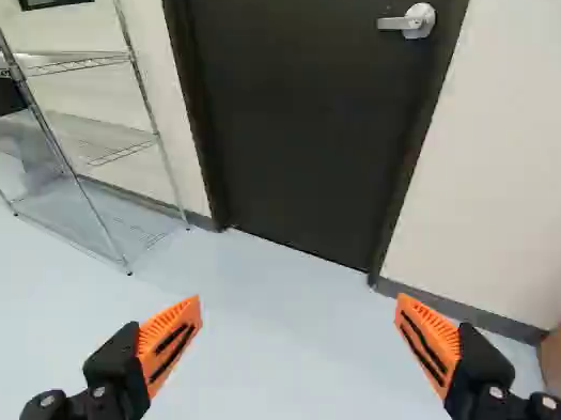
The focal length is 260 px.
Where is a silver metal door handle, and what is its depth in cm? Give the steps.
Location: (409, 21)
Opposite edges: (377, 20), (435, 20)
Size in pixels = 435 - 377 = 58 px
Physical size ≈ 15.2 cm
Depth = focal length × physical size / size in pixels = 260 × 15.2 / 58 = 68.1 cm
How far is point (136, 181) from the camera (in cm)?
164.0
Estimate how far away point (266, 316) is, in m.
1.08
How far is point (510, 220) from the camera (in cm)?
83.0
